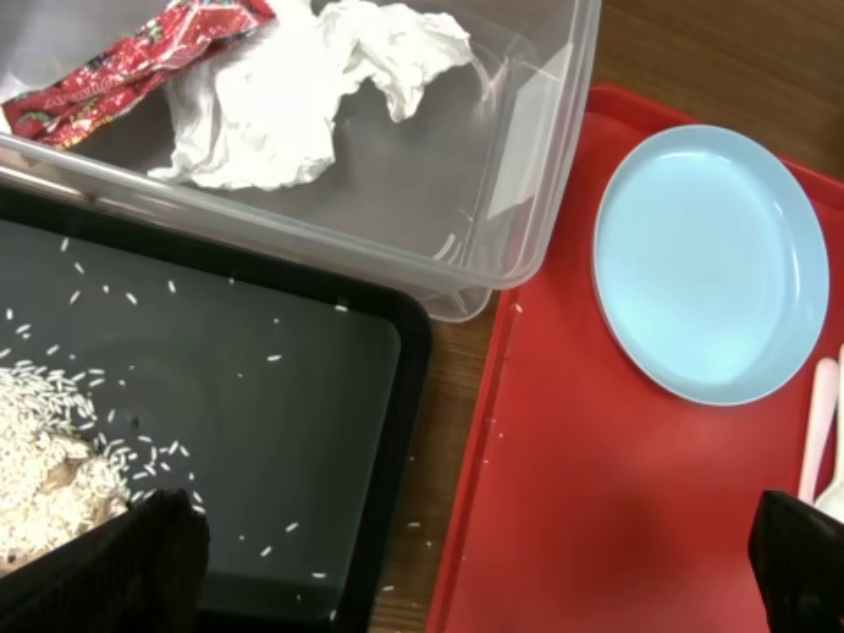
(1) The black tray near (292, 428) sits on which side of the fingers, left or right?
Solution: left
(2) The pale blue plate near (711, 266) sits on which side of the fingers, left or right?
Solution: right
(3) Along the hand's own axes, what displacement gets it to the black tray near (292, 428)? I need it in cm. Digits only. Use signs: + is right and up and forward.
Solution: [-9.9, -11.3, 17.5]
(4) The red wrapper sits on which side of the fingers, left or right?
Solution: left
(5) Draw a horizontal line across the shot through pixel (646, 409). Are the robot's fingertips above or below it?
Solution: below
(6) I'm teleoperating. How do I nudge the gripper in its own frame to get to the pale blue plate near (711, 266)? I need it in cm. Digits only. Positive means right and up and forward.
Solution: [15.8, -6.8, 29.6]
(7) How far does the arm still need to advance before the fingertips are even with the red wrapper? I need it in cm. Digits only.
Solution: 20.8
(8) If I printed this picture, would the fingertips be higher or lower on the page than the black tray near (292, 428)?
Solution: lower
